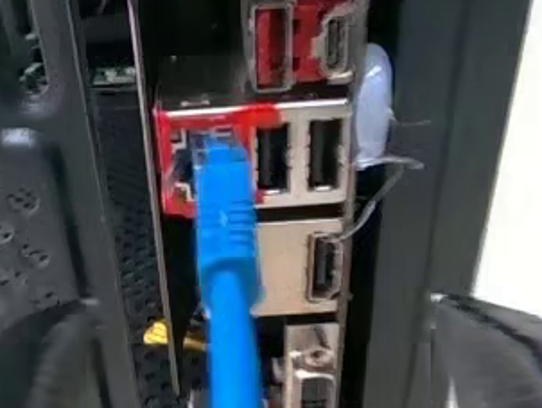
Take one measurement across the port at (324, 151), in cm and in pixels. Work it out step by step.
Real size ≈ 1.2 cm
Endpoints: (323, 190), (325, 121)
Apparent size = √((325 − 323)² + (190 − 121)²) = 69 px
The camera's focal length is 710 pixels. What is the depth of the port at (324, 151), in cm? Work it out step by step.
Distance = focal length × real size / apparent size = 710 × 1.2 / 69 = 12.3 cm
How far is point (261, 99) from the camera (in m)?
0.117
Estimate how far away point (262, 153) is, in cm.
12.3
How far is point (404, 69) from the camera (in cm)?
11.6
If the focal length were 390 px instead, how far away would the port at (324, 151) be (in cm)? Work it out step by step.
Distance = focal length × real size / apparent size = 390 × 1.2 / 69 = 6.8 cm
